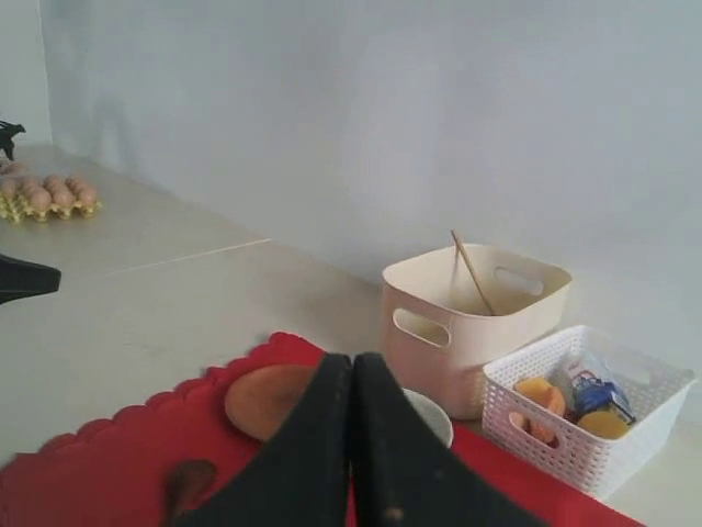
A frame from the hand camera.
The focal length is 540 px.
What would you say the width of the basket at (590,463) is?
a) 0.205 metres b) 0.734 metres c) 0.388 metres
a) 0.205 metres
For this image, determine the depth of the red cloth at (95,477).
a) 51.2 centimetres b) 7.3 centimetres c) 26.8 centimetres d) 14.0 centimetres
a) 51.2 centimetres
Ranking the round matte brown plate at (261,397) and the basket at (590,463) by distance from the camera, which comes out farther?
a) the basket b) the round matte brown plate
b) the round matte brown plate
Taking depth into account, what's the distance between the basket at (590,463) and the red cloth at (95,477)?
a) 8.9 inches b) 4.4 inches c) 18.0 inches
c) 18.0 inches
